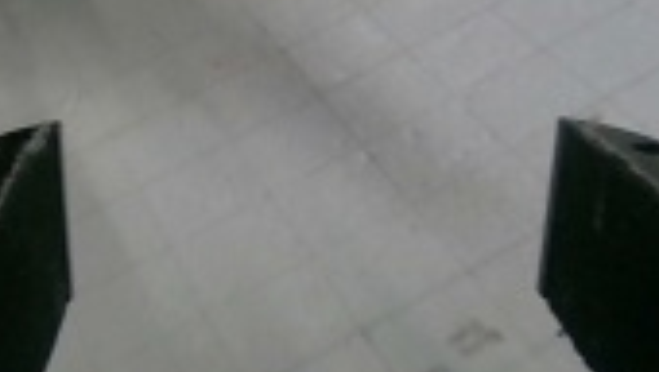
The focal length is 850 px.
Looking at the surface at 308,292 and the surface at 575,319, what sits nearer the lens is the surface at 575,319.
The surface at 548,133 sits 7 in from the camera.
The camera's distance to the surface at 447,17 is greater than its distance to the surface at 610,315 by 4 in.
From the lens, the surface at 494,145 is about 7 in away.
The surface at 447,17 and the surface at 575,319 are 5 in apart.
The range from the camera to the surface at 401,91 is 8 in.
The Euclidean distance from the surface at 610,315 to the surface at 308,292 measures 3 in.
